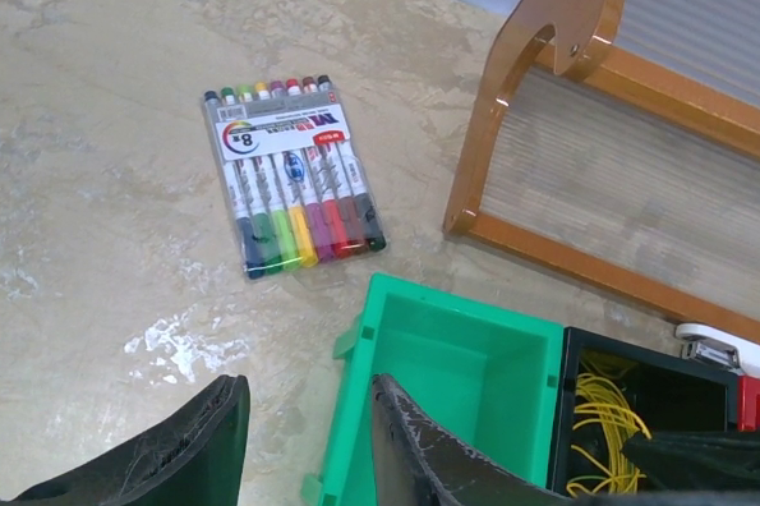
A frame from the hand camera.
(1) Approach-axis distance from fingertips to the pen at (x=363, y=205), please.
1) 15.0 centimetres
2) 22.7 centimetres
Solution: 2) 22.7 centimetres
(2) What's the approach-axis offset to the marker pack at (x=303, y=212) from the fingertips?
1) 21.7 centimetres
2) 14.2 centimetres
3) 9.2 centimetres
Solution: 1) 21.7 centimetres
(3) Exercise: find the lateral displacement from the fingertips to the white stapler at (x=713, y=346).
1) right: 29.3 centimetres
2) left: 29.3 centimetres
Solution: 1) right: 29.3 centimetres
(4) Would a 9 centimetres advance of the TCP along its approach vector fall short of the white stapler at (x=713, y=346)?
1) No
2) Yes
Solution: 2) Yes
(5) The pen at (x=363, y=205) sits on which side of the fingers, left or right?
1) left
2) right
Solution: 2) right
